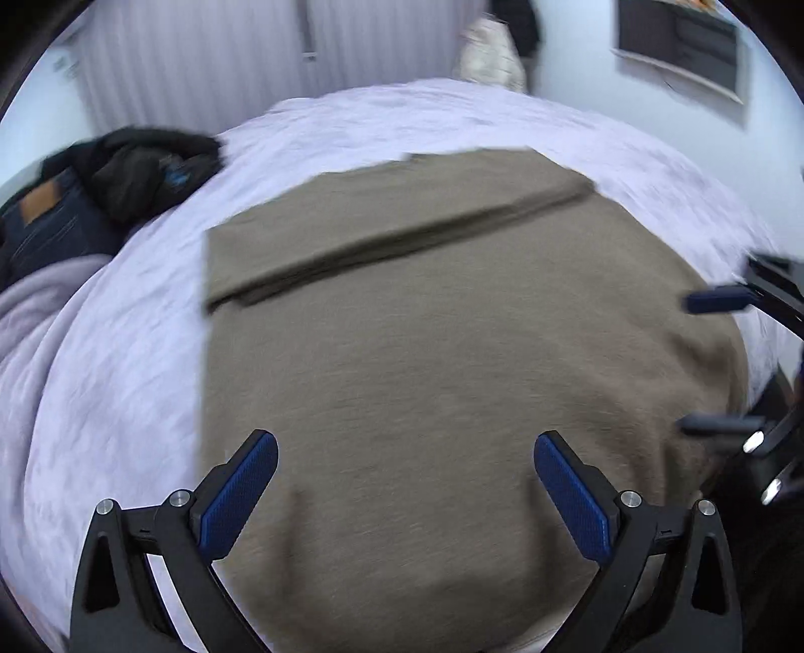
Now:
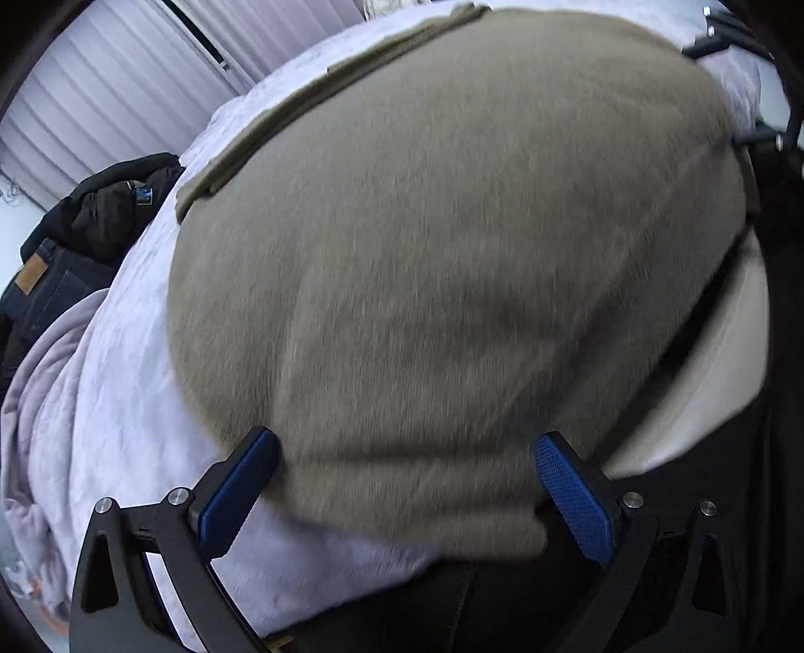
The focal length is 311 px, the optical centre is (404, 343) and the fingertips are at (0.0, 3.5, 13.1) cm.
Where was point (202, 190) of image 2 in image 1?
[238, 292]
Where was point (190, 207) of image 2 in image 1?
[221, 306]
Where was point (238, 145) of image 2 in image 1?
[284, 270]
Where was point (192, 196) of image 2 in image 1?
[225, 294]
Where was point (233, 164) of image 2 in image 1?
[277, 282]
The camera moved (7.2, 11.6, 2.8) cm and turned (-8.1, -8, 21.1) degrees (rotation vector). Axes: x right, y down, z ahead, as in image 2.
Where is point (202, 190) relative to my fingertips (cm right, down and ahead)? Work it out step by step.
In image 1: (238, 292)
Lens distortion: too large to triangulate
Depth by eye ≈ 20.7 cm
Right of the camera ≈ -17.9 cm
Down from the camera ≈ -13.5 cm
From the fingertips = (right, down, depth) − fingertips = (-17.9, -13.5, 20.7) − (0.0, 3.5, 13.1) = (-17.9, -17.0, 7.6) cm
Between the fingers? no
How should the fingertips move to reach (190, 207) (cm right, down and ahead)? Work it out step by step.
In image 1: (221, 306)
Lens distortion: too large to triangulate
Depth by eye ≈ 21.2 cm
Right of the camera ≈ -19.4 cm
Down from the camera ≈ -12.3 cm
From the fingertips = (right, down, depth) − fingertips = (-19.4, -12.3, 21.2) − (0.0, 3.5, 13.1) = (-19.4, -15.8, 8.1) cm
Between the fingers? no
